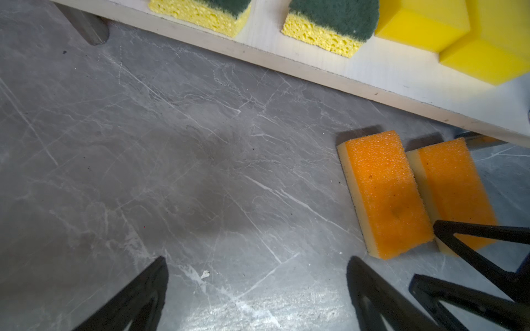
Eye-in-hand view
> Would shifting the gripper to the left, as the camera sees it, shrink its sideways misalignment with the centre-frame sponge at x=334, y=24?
No
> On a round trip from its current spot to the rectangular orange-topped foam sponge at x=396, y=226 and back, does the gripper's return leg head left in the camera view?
Yes
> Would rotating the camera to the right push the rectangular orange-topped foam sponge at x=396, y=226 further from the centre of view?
No
